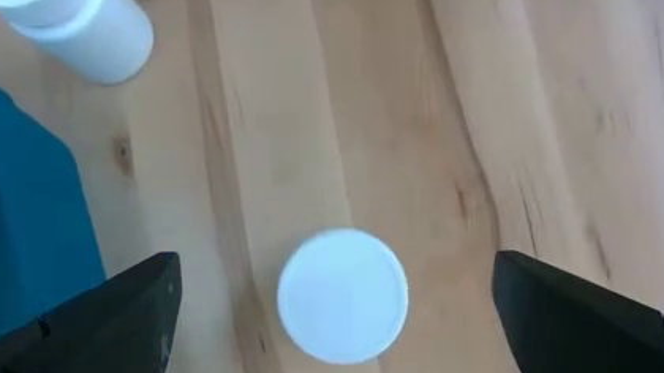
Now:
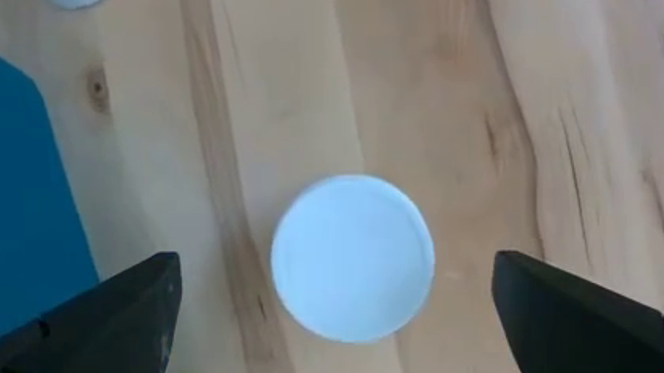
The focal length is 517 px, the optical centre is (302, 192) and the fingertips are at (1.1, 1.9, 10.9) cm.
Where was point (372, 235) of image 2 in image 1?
[360, 277]
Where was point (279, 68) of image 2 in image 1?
[280, 137]
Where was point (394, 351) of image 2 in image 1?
out of view
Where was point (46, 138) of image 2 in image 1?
[78, 195]
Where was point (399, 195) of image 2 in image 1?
[382, 246]
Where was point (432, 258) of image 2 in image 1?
[407, 301]
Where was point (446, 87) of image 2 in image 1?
[421, 155]
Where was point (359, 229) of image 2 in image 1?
[349, 273]
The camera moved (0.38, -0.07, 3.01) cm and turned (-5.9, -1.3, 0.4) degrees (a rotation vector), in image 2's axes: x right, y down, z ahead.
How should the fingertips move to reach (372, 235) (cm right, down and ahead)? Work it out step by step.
In image 1: (360, 277)
Lens distortion: small
With the camera's turn undone = (360, 277) rotated by (5.9, 1.3, -0.4) degrees = (372, 223)
Shift in y = 223 - 235 = -12 px
Pixels from centre = 223 - 192 = 31 px
Depth = (focal length · move down - pixels from centre · move ahead) / shift = (517 · (-0.07) - 31 · 3.01) / (-12) = (-36.19 - 93.31) / (-12) = -129.5 / (-12) = 10.8 cm
Right of the camera = (x - centre x) · depth / focal length = (372 - 302) · 10.8 / 517 = 1.5 cm
Down from the camera = (y - centre y) · depth / focal length = (235 - 192) · 10.8 / 517 = 0.9 cm
Offset = (right, down, depth) - fingertips = (1.5, 0.9, 10.8) - (1.1, 1.9, 10.9) = (0.4, -1.0, -0.1) cm
Between the fingers? yes
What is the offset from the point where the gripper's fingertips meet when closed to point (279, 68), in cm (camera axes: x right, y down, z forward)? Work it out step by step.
In image 1: (280, 137)
Lens distortion: small
With the camera's turn undone = (280, 137) rotated by (5.9, 1.3, -0.4) degrees = (291, 83)
Shift in y = 83 - 68 = 15 px
Pixels from centre = 83 - 192 = -109 px
Depth = (focal length · move down - pixels from centre · move ahead) / shift = (517 · (-0.07) - (-109) · 3.01) / 15 = (-36.19 - (-328.09)) / 15 = 291.9 / 15 = 19.5 cm
Right of the camera = (x - centre x) · depth / focal length = (279 - 302) · 19.5 / 517 = -0.9 cm
Down from the camera = (y - centre y) · depth / focal length = (68 - 192) · 19.5 / 517 = -4.7 cm
Offset = (right, down, depth) - fingertips = (-0.9, -4.7, 19.5) - (1.1, 1.9, 10.9) = (-2.0, -6.6, 8.6) cm
Between the fingers? no
